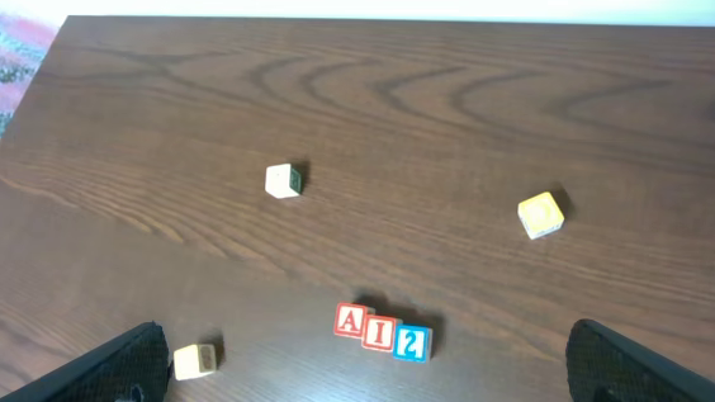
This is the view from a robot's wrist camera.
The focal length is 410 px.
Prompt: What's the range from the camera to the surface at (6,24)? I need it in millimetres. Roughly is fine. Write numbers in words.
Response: nine hundred twenty-three millimetres

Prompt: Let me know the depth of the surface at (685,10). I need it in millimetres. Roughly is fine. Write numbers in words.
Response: three hundred ninety-nine millimetres

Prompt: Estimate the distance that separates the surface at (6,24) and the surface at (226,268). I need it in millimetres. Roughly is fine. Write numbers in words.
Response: eight hundred ninety-three millimetres

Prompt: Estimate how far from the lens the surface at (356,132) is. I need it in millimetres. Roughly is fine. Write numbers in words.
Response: four hundred ninety-eight millimetres

